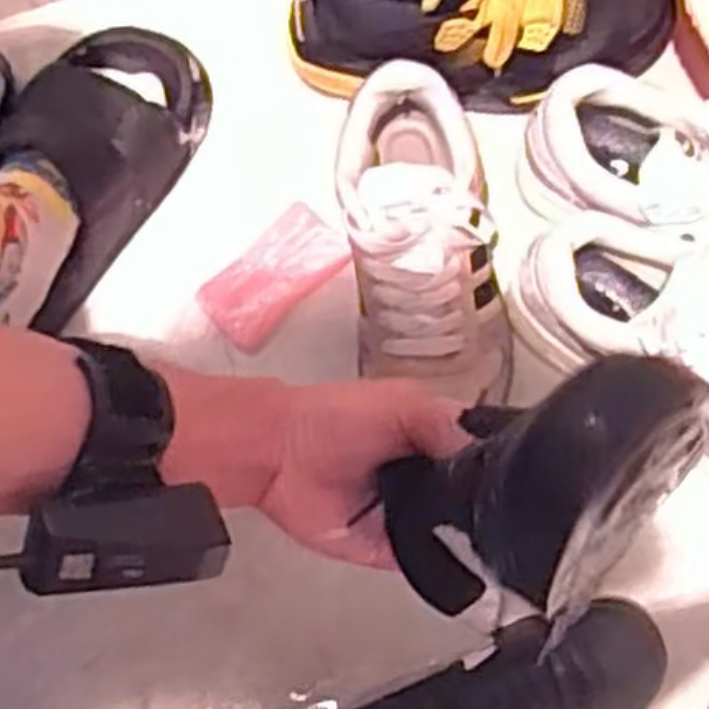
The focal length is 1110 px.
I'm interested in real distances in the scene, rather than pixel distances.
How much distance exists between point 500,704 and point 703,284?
27.9cm

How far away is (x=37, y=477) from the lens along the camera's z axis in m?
0.392

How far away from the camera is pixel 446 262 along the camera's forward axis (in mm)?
701

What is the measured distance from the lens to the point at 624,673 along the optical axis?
68.8cm

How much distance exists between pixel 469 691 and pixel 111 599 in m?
0.243

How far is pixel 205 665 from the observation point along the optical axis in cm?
72.6

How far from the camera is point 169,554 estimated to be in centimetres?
39.7

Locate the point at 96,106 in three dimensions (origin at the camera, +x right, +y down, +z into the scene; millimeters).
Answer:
(-172, -164, 755)

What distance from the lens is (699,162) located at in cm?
68.5

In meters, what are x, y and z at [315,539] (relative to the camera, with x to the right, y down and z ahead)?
(-0.017, 0.081, 0.479)

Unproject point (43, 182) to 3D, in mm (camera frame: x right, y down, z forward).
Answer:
(-196, -107, 712)

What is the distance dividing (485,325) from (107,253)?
0.846 ft

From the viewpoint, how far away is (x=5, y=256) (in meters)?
0.670

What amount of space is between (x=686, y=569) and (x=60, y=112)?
51.4cm

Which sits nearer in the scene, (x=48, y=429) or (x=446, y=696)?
(x=48, y=429)

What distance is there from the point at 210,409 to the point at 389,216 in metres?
0.272

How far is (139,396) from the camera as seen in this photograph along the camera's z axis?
418mm

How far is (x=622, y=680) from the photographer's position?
68.7cm

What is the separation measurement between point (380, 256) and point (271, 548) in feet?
0.669
